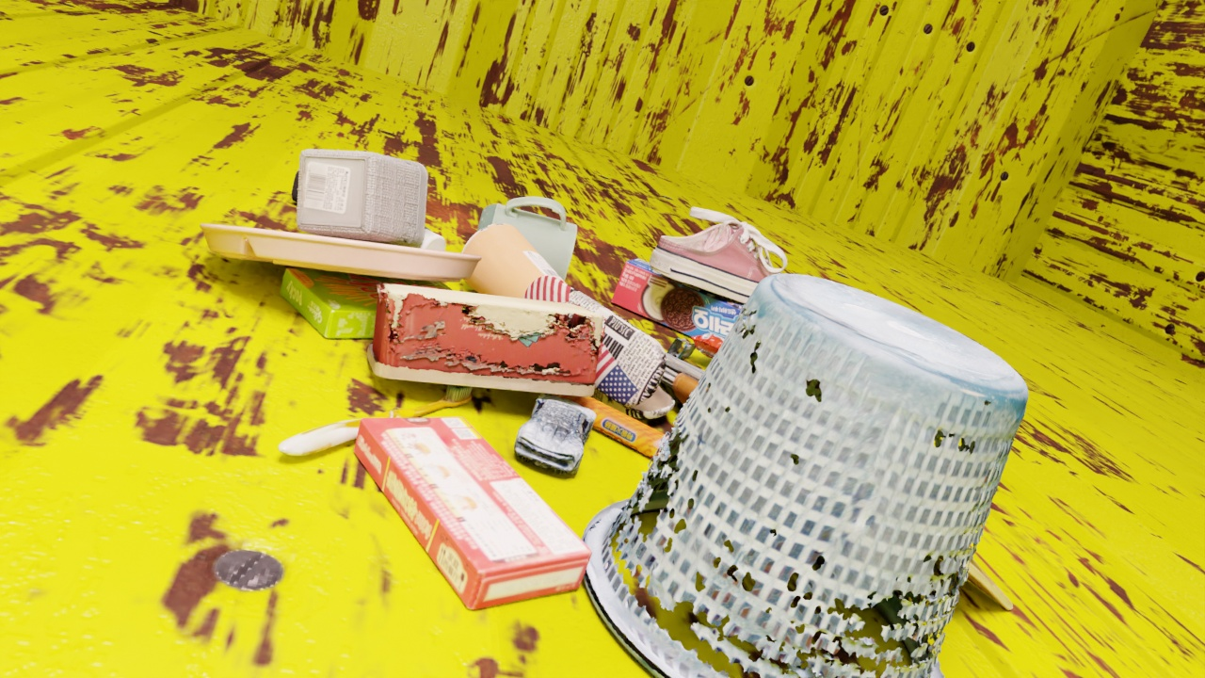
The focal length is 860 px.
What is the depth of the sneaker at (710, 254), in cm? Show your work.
Edge pixels: (661, 236), (765, 277)
Actual size parallel to the image plane ≈ 13.3 cm
Size in the image = √((765 - 661)² + (277 - 236)²) = 112 px
Depth = focal length × actual size / size in the image = 860 × 13.3 / 112 = 102.1 cm
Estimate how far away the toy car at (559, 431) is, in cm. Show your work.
Edge pixels: (565, 399), (541, 469)
Actual size parallel to the image plane ≈ 5.4 cm
Size in the image = √((565 - 541)² + (469 - 399)²) = 74 px
Depth = focal length × actual size / size in the image = 860 × 5.4 / 74 = 62.8 cm
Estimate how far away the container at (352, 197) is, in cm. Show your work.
Edge pixels: (293, 187), (426, 203)
Actual size parallel to the image plane ≈ 13.2 cm
Size in the image = √((426 - 293)² + (203 - 187)²) = 134 px
Depth = focal length × actual size / size in the image = 860 × 13.2 / 134 = 84.7 cm
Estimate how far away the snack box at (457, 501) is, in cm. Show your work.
Edge pixels: (378, 419), (546, 595)
Actual size parallel to the image plane ≈ 14.1 cm
Size in the image = √((546 - 378)² + (595 - 419)²) = 243 px
Depth = focal length × actual size / size in the image = 860 × 14.1 / 243 = 49.9 cm
